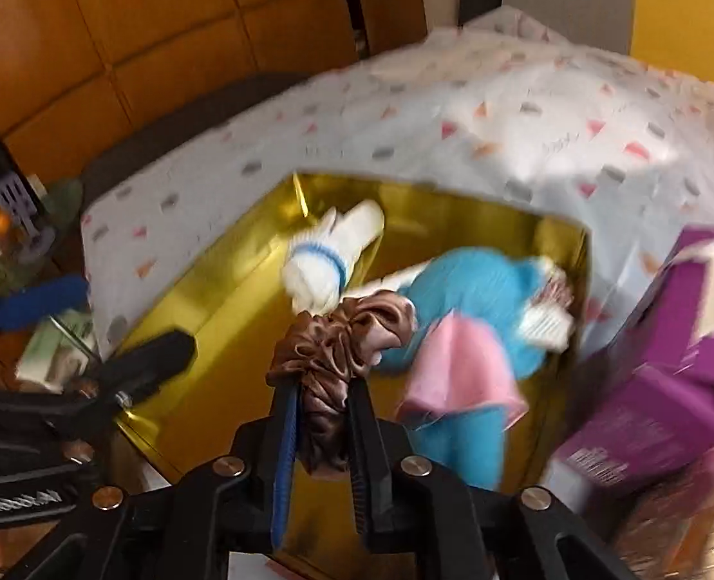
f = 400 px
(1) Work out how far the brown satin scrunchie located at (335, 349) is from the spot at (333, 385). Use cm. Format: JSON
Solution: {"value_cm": 1.1}
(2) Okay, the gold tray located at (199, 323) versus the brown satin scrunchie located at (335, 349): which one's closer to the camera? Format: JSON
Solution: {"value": "brown satin scrunchie"}
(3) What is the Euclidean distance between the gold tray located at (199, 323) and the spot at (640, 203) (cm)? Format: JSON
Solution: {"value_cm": 45.8}
